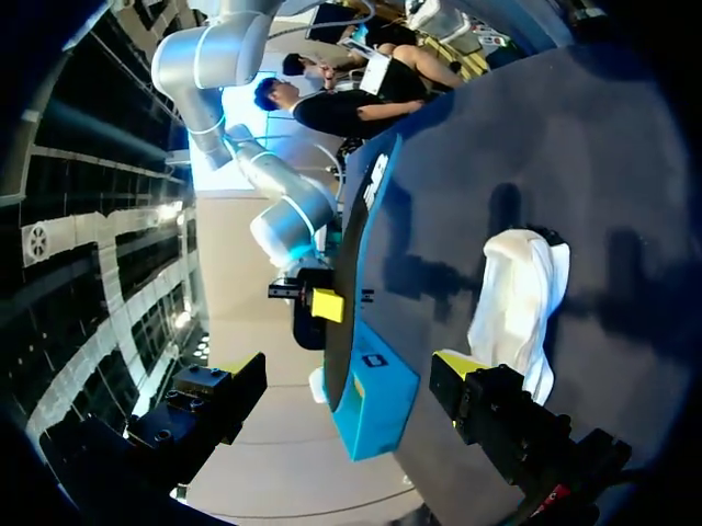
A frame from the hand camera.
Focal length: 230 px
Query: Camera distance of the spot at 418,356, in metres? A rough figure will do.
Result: approx. 0.49 metres
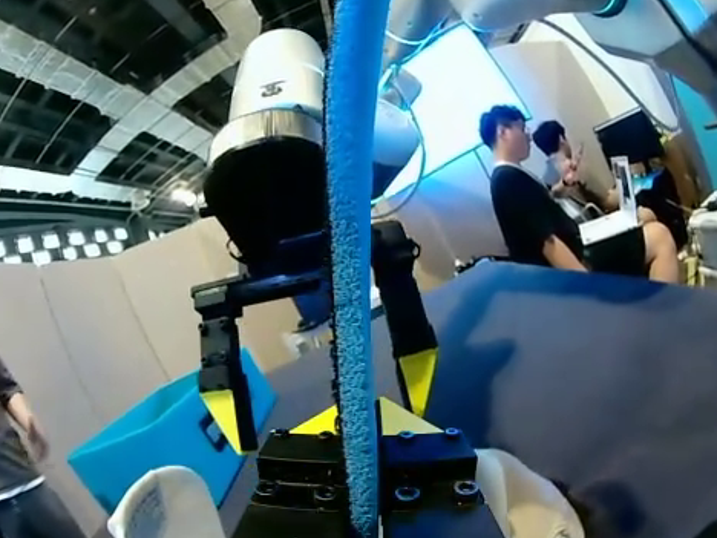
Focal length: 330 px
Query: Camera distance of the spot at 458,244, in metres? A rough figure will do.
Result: approx. 2.00 metres
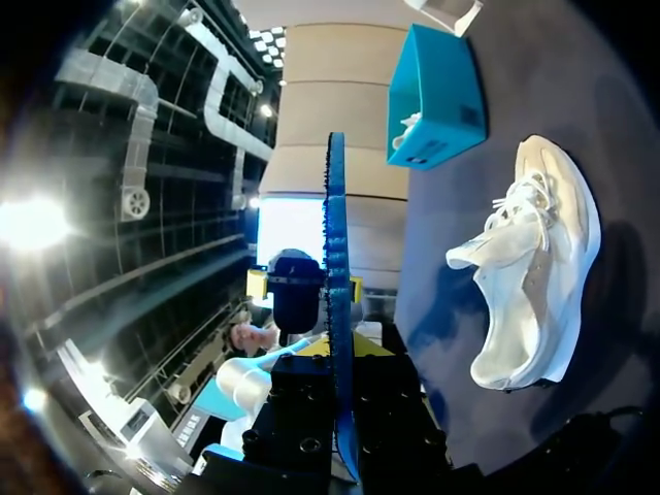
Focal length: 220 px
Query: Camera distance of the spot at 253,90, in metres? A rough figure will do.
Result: approx. 4.67 metres
